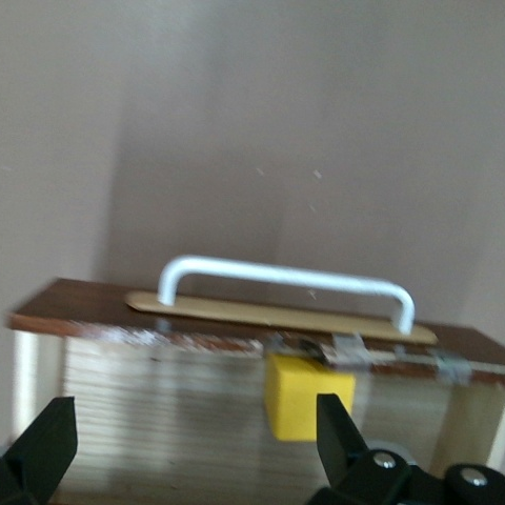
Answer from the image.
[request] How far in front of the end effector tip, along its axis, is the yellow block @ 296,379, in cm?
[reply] 7.4 centimeters or so.
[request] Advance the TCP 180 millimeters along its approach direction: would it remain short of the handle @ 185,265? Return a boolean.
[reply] false
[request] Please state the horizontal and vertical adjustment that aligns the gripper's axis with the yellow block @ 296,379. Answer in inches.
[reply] Shift 2.1 inches to the right and 0.9 inches down.
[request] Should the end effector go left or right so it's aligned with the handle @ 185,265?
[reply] Easy: left.
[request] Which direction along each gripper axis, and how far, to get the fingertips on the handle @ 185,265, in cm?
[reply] Measured from the fingertips in gripper coordinates, the handle @ 185,265 lies 1.2 centimeters to the left, 4.2 centimeters up and 9.5 centimeters forward.
